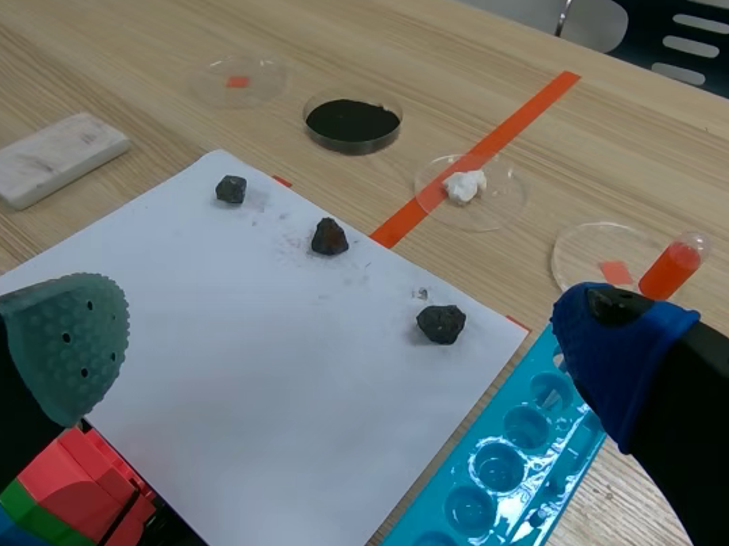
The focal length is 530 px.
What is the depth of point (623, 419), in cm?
9.5
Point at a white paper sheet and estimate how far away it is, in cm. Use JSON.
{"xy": [282, 400], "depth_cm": 30.8}
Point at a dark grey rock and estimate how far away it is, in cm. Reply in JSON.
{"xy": [442, 321], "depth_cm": 32.8}
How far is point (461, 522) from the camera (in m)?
0.206
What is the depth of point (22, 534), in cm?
24.0
